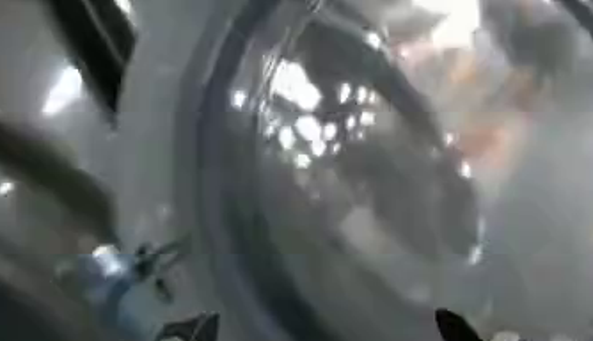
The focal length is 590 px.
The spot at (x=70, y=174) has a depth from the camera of 44cm.
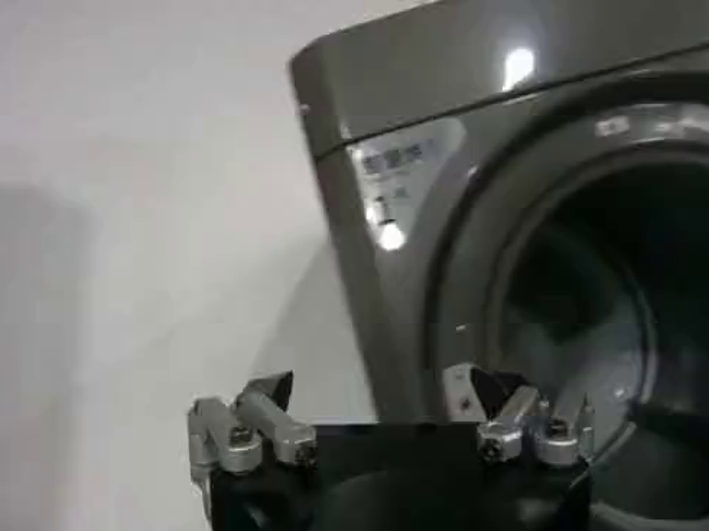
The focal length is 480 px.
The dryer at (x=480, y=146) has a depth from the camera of 50cm.
